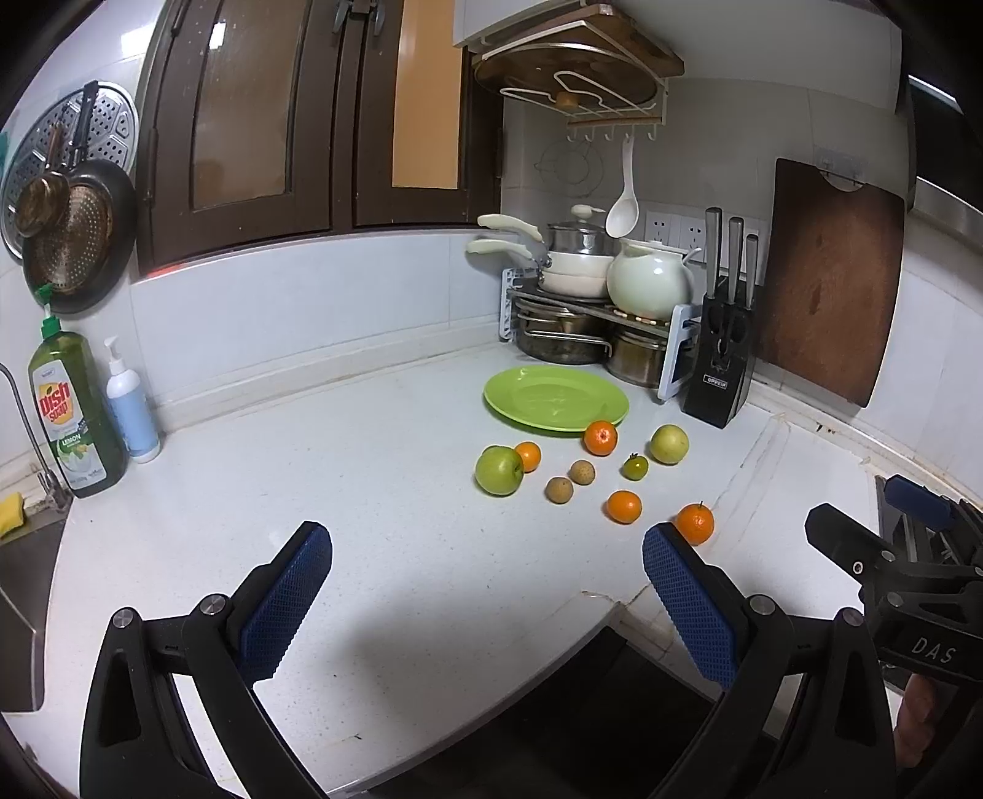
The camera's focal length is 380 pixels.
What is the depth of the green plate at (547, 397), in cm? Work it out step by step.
Actual size ≈ 22.1 cm
Edges: (484, 386), (628, 410)
Apparent size = √((628 - 484)² + (410 - 386)²) = 146 px
Depth = focal length · actual size / apparent size = 380 · 22.1 / 146 = 57.5 cm
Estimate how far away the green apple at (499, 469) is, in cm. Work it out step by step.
Actual size ≈ 4.9 cm
Edges: (489, 492), (510, 448)
Apparent size = √((510 - 489)² + (492 - 448)²) = 49 px
Depth = focal length · actual size / apparent size = 380 · 4.9 / 49 = 38.0 cm
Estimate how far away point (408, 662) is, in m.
0.22
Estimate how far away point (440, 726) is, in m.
0.18
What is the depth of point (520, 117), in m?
0.66
